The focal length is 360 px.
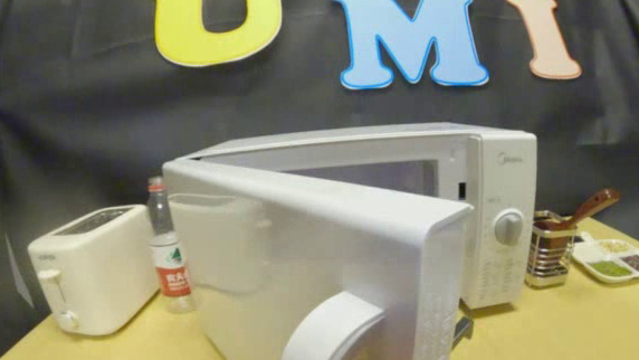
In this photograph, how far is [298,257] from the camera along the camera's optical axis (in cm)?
16.1

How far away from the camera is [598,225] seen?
69.3 cm

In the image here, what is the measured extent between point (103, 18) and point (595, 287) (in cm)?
124.8

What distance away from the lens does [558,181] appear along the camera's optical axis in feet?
2.642

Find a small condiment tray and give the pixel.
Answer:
(614, 261)

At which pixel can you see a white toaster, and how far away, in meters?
[94,268], 0.423 meters

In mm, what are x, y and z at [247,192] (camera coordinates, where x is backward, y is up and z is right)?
(-195, -8, -40)

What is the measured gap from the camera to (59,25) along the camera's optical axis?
690 millimetres

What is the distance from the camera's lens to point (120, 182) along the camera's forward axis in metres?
0.751

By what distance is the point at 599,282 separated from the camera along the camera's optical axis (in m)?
0.463

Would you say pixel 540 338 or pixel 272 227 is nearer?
pixel 272 227

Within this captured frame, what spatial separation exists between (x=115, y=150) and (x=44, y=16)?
557 mm

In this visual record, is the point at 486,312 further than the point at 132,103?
No

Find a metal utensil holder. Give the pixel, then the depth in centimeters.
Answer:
(553, 246), 47.7 centimeters

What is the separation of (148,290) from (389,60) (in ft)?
2.467

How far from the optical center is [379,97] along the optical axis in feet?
2.614

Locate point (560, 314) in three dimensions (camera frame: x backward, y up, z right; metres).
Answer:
(-0.403, -0.210, 0.359)

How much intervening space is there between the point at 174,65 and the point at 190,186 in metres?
0.590

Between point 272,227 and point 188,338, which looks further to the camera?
point 188,338

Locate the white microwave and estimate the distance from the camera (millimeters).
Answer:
[485,190], 400 millimeters

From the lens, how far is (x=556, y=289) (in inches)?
18.72

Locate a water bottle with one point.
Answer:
(168, 252)
